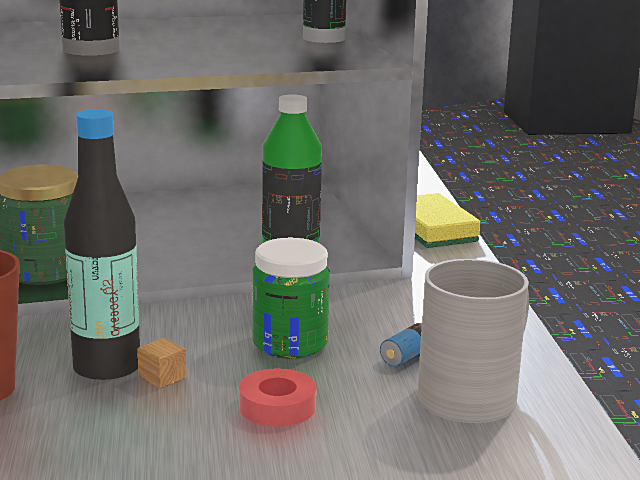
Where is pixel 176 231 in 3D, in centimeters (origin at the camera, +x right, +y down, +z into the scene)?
(-16.4, -1.0, 130.5)

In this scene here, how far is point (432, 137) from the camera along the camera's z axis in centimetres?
420.6

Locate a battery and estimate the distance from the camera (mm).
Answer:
(402, 346), 1022 mm

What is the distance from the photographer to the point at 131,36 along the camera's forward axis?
1255 millimetres

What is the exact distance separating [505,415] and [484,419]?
21 millimetres

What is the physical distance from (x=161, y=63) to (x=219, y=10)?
272mm

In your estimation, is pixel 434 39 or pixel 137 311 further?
pixel 434 39

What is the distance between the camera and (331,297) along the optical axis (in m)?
1.173

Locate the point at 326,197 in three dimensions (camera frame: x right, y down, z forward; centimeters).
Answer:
(0.8, -5.3, 142.8)

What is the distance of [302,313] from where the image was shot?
3.349 ft

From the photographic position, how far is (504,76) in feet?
15.582

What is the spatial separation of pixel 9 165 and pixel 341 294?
465mm

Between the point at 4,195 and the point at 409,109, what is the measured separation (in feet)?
1.359

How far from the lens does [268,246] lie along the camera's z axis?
1.041 meters

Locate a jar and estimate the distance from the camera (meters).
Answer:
(290, 298), 1.013 meters

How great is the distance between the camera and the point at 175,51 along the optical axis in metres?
1.186

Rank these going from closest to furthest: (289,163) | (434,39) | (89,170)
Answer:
(89,170) → (289,163) → (434,39)

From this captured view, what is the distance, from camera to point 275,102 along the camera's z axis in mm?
1443
